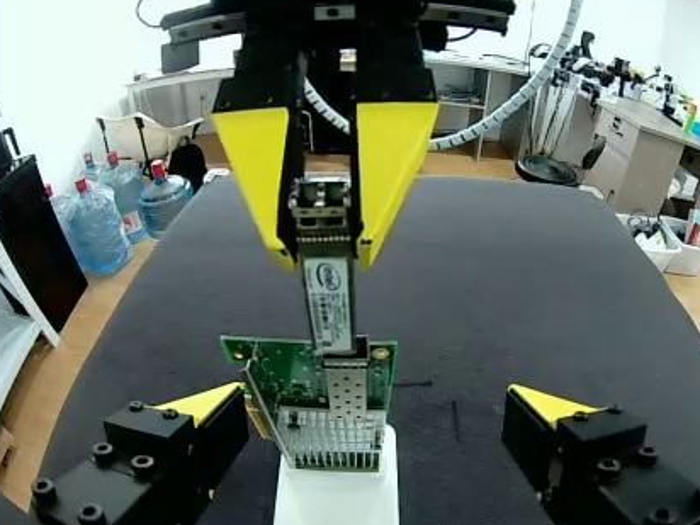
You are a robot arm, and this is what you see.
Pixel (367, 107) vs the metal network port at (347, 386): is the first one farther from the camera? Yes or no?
no
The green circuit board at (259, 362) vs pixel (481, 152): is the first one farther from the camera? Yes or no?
no
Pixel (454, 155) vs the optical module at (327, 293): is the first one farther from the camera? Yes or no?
yes
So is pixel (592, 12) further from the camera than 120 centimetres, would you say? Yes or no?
yes
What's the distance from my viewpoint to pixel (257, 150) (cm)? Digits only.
11.2
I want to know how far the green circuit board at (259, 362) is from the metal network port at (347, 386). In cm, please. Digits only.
3.7
